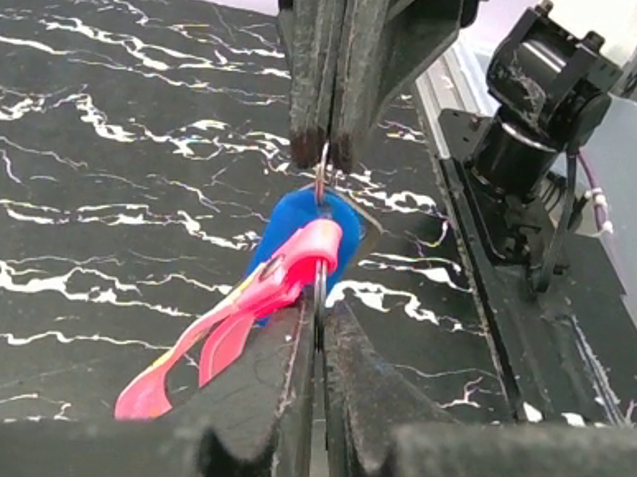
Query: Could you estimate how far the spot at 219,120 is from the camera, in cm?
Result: 52.0 cm
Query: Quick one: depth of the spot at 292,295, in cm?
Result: 12.8 cm
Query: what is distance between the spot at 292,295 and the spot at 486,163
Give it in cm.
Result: 43.6 cm
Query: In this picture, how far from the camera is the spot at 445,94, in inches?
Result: 26.0 in
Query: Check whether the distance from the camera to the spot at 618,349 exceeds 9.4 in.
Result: Yes
